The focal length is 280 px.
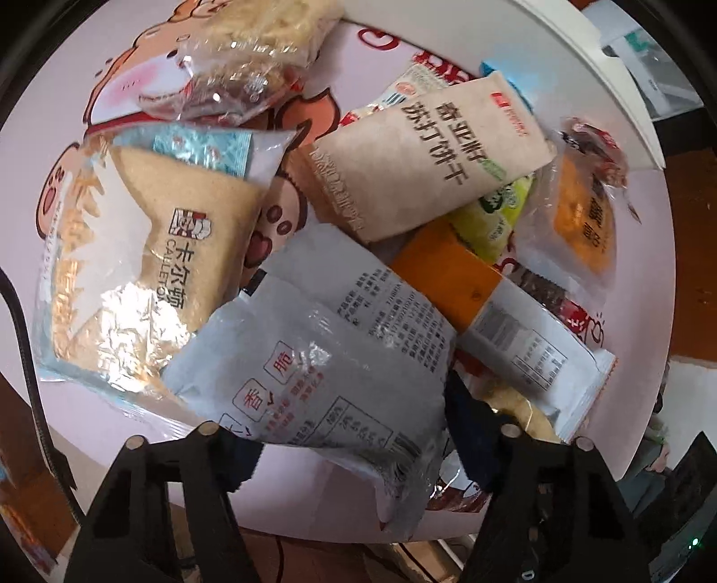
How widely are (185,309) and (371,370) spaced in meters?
0.072

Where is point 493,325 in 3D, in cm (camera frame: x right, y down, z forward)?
(4.9, 0.8, 9.0)

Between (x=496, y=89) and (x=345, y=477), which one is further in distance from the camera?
(x=345, y=477)

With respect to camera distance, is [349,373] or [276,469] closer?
[349,373]

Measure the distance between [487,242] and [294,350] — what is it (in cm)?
8.9

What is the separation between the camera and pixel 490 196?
0.339 feet

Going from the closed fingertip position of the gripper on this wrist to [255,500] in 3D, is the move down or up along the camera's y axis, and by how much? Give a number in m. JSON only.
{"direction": "down", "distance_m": 0.065}

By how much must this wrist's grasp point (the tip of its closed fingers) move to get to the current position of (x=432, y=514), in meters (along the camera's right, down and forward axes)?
(0.048, 0.097, 0.000)

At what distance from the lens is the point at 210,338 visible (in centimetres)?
6.9

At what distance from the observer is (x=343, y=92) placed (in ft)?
0.334

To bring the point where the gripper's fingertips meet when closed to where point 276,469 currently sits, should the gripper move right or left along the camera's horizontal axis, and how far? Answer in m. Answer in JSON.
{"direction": "left", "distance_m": 0.038}

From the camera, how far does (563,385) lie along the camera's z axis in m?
0.083

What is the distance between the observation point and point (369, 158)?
88 mm

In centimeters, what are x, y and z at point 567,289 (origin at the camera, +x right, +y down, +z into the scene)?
(11.2, -0.8, 11.4)

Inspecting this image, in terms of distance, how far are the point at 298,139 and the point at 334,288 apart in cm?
7.1

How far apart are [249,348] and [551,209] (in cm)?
13.8

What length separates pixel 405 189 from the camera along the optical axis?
0.091 meters

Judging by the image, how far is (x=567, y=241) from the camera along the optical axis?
0.339 feet

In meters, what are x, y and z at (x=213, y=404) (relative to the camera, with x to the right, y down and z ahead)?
(-0.037, 0.026, 0.062)

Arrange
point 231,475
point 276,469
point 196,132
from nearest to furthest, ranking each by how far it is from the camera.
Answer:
point 231,475 → point 196,132 → point 276,469

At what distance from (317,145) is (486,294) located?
0.269 feet

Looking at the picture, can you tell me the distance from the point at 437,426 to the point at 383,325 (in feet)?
0.129

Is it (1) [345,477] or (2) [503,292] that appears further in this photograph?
(1) [345,477]

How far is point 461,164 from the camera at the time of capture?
8.7 cm

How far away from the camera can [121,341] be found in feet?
0.291

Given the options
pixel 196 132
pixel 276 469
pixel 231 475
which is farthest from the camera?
pixel 276 469

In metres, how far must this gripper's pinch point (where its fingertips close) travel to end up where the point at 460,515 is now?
0.128
